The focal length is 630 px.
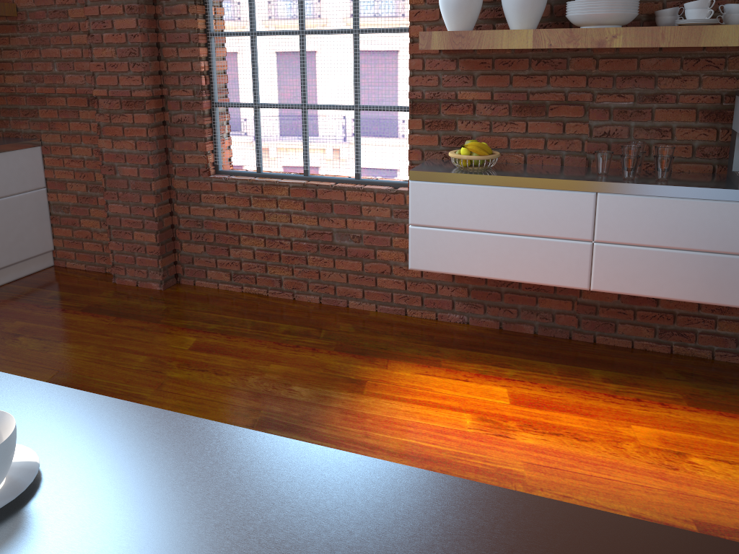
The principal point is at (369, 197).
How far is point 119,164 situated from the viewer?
377 centimetres

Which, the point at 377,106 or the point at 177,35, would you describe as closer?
the point at 377,106

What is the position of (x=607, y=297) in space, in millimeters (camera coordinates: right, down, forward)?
(1134, 479, 3029)

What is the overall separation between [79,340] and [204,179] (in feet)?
3.62

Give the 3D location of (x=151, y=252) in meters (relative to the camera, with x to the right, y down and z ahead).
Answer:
(-1.31, 0.33, 3.82)

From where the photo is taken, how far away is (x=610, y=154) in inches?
106

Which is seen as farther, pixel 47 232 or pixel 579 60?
pixel 47 232

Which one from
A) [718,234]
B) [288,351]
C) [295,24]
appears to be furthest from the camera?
[295,24]

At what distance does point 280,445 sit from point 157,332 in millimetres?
2666

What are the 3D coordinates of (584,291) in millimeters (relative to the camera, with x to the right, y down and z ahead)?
(1037, 457, 3068)

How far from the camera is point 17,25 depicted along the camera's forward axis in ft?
13.1

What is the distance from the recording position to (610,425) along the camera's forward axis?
241 centimetres

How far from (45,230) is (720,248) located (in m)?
3.92

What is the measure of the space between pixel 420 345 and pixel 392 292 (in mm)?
430

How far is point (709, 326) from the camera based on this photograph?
9.49 ft

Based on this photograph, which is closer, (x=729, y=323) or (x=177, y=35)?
(x=729, y=323)

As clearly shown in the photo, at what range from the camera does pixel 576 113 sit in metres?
2.90

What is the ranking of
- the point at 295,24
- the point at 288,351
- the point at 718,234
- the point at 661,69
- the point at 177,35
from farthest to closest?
the point at 295,24, the point at 177,35, the point at 288,351, the point at 661,69, the point at 718,234

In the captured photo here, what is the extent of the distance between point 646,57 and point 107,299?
10.3 ft

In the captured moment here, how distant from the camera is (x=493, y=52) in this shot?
2.98 metres

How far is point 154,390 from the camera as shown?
2.70 meters

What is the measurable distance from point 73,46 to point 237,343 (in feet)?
7.01

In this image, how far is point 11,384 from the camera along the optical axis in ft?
3.19
